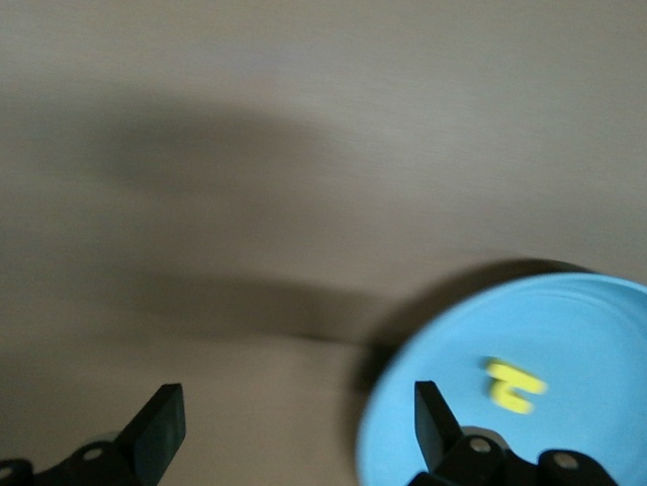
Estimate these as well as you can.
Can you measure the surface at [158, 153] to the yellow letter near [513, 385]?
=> Roughly 22.0 cm.
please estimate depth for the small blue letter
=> I can't answer that: there isn't a small blue letter in the photo.
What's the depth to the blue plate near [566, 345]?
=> Around 21.8 cm.
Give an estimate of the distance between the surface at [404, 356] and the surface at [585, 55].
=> That's roughly 16.6 cm.
